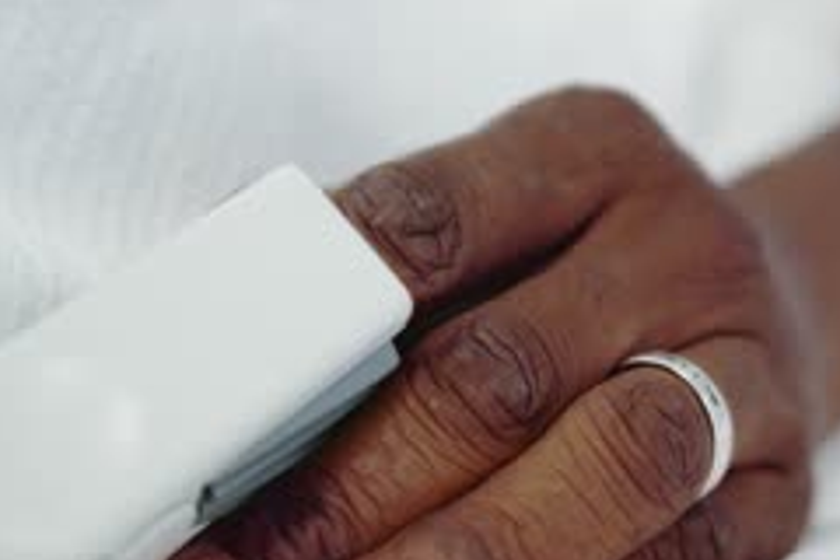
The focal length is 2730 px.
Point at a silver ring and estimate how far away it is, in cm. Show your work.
Position in the image: (705, 404)
Edge pixels: (663, 351), (726, 474)
Size in pixels = sqrt((726 - 663)^2 + (474 - 351)^2) = 138 px
Real size: about 1.7 cm
Depth = focal length * real size / size in pixels = 2730 * 1.7 / 138 = 33.6 cm
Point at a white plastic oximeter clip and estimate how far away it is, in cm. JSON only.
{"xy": [141, 411], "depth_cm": 28.0}
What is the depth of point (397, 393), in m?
0.32
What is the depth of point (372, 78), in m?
0.37
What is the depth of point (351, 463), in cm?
31.8
